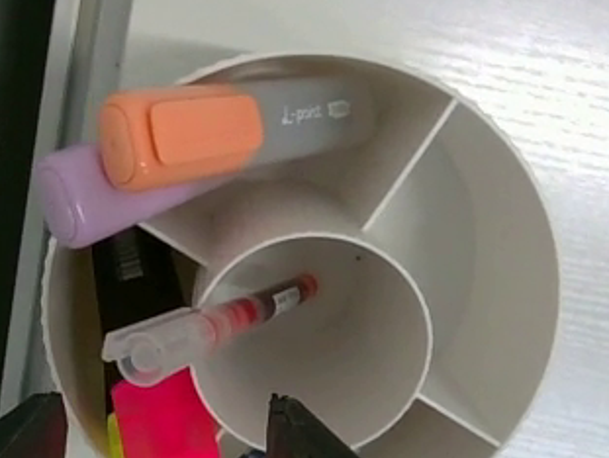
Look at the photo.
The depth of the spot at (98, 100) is 31.4 centimeters.
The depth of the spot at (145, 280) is 23.5 centimeters.
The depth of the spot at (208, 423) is 20.5 centimeters.
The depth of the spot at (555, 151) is 31.5 centimeters.
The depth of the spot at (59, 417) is 14.4 centimeters.
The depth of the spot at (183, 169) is 18.3 centimeters.
